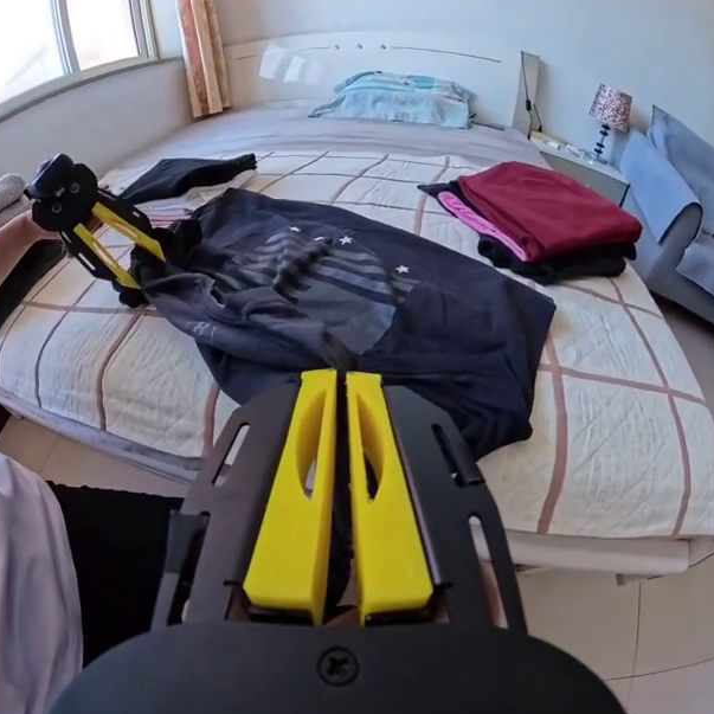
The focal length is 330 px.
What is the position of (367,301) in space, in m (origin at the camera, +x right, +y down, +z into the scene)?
(0.014, -0.070, 0.417)

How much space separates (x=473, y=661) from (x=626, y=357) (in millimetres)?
487

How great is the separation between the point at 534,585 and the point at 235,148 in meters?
1.739

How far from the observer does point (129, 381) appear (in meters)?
0.364

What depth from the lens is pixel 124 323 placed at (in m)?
0.419

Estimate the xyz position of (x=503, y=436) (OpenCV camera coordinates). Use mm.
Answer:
(136, 69, 281)

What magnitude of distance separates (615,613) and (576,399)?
86.4 centimetres

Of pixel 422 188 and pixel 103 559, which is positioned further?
pixel 422 188

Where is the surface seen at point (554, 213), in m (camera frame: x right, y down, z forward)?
(0.342, -0.262, 0.505)

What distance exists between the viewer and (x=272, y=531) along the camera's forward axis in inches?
2.46

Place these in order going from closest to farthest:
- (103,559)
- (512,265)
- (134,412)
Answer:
(103,559), (134,412), (512,265)

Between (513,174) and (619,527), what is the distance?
669 mm

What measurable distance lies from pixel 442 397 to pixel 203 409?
260 mm

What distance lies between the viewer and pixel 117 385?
36.4 centimetres

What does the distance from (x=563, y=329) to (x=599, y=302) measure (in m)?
0.140

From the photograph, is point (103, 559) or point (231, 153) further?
point (231, 153)

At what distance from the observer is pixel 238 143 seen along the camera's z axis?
46.05 inches

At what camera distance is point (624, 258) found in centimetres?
52.3

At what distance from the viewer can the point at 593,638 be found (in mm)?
543

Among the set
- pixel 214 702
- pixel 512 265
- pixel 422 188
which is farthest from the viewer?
pixel 422 188

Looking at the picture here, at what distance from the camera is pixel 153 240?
1.251 feet

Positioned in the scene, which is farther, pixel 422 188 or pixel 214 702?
pixel 422 188

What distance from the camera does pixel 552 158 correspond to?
60.05 inches
